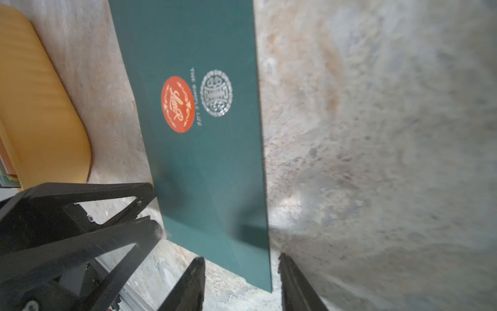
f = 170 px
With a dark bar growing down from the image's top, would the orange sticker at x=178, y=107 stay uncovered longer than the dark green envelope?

yes

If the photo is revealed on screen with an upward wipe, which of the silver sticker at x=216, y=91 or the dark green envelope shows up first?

the silver sticker

